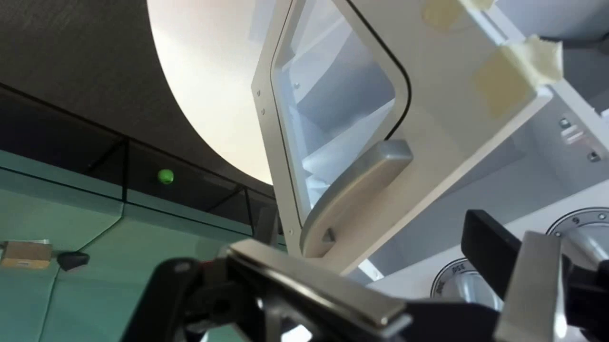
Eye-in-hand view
Give me the depth of the spot at pixel 486,289. Measure in m. Roughly is fine. Answer in a sentence. The distance between the camera and the spot at pixel 486,289 comes out to 0.23 metres.
I'm wondering how far the spot at pixel 478,258 is from the spot at pixel 410,95. Measure in m. Roughly is fine. Answer in a sentence. The straight-line distance between the spot at pixel 410,95 and the spot at pixel 478,258 is 0.09 metres.
Checking: how far is the spot at pixel 527,24 from the spot at pixel 486,289? Measure in m. Roughly is fine. Answer in a sentence. The distance of the spot at pixel 527,24 from the spot at pixel 486,289 is about 0.26 metres.
how far away is the spot at pixel 478,258 from the camera in this shot
Measure in m. Roughly is fine. Answer in a sentence. In camera coordinates, the spot at pixel 478,258 has a depth of 0.15 metres.
i need the depth for the spot at pixel 420,85
Measure in m. Roughly is fine. Answer in a sentence. Relative to the camera, the spot at pixel 420,85 sits at a depth of 0.18 metres.
distance camera the spot at pixel 527,24
Measure in m. Roughly is fine. Answer in a sentence. The spot at pixel 527,24 has a depth from the camera of 0.33 metres.
